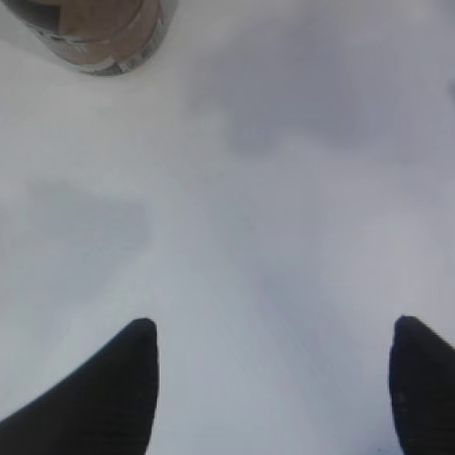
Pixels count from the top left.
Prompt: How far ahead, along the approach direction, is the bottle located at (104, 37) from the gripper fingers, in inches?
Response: 4.2

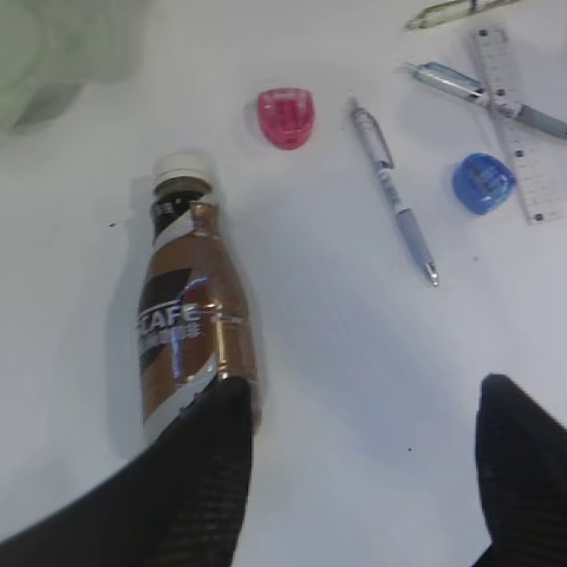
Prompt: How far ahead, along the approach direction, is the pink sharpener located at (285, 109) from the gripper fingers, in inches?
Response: 11.7

